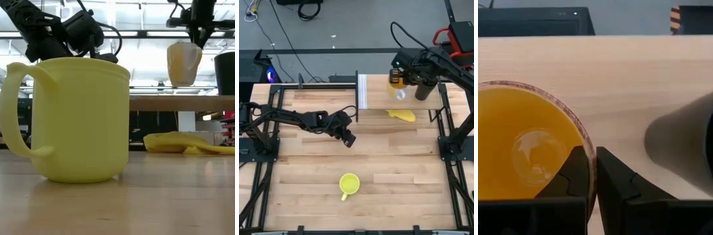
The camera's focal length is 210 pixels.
Operator: Compute the norm of the vector from the spot at (504, 59) to the orange cup at (491, 156). Use mm.
Robot: around 150 mm
Operator: In three-dimensional space, how far apart are the spot at (619, 211) and the spot at (500, 74) (mm)?
Robot: around 223 mm
Operator: The spot at (619, 211) and the orange cup at (491, 156): which of them is farther from the lens?
Robot: the orange cup at (491, 156)
Operator: What's the distance from my viewpoint to the spot at (704, 183) (mm)?
Robot: around 120 mm
Operator: Depth ordering question: the spot at (485, 87) in front of the spot at (504, 59) relative to the camera? True or false?
Robot: true
